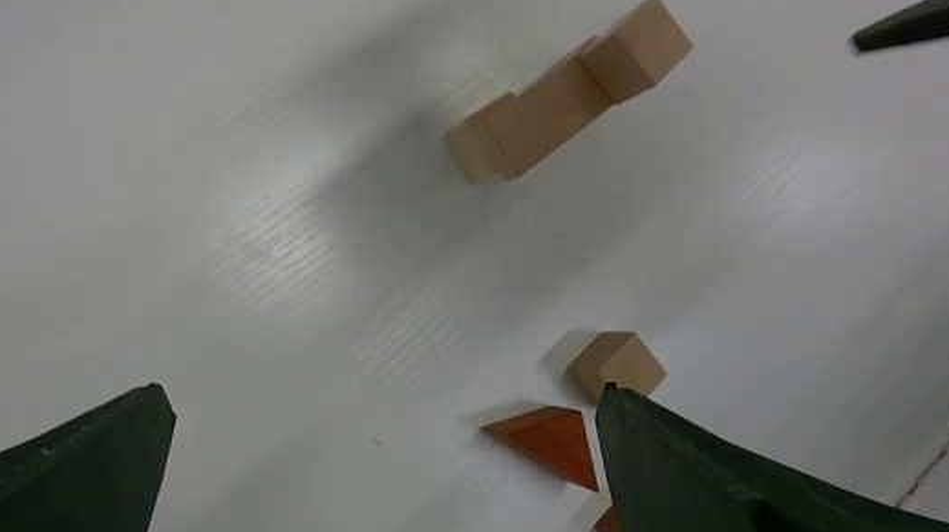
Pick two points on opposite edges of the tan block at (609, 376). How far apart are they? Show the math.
True size ≈ 3.9 cm
Edges: (588, 396), (645, 345)
Apparent size = √((645 - 588)² + (396 - 345)²) = 76 px
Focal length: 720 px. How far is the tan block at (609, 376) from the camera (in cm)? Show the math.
Depth = focal length × true size / apparent size = 720 × 3.9 / 76 = 36.9 cm
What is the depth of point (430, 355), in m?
0.35
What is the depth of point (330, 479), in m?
0.34
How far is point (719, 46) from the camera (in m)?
0.41
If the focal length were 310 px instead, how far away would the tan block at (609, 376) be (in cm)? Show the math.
Depth = focal length × true size / apparent size = 310 × 3.9 / 76 = 15.9 cm
